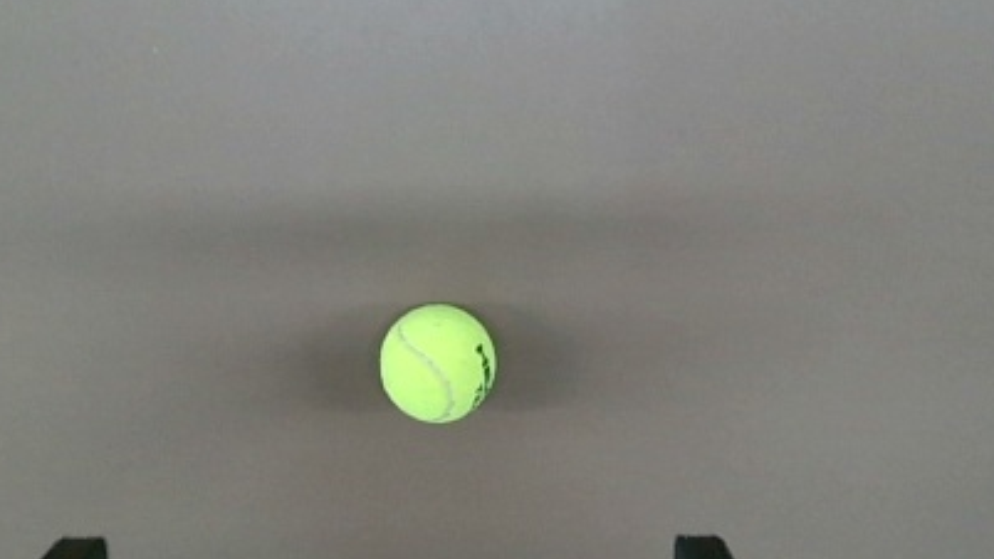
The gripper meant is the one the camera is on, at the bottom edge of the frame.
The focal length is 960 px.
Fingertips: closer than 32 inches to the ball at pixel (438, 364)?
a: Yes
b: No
a
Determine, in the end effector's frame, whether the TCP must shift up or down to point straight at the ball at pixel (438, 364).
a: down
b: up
a
